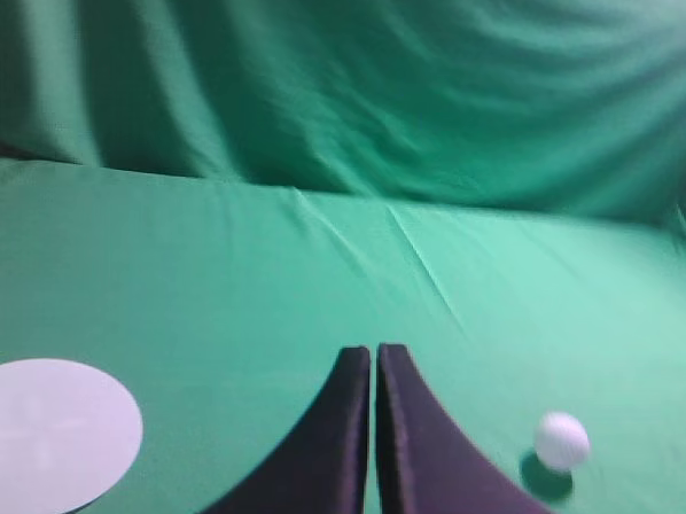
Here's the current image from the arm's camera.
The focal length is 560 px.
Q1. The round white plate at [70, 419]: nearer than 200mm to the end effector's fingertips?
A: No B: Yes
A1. A

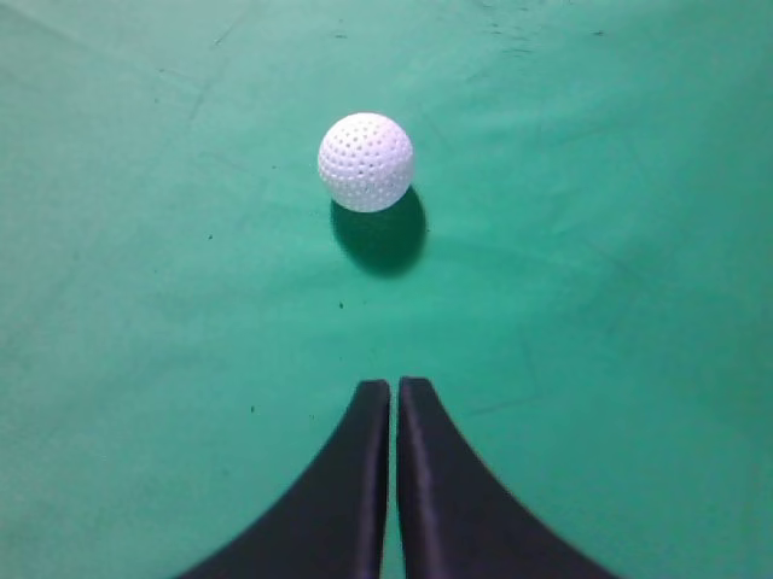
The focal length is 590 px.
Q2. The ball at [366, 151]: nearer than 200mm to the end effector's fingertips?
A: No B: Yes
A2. B

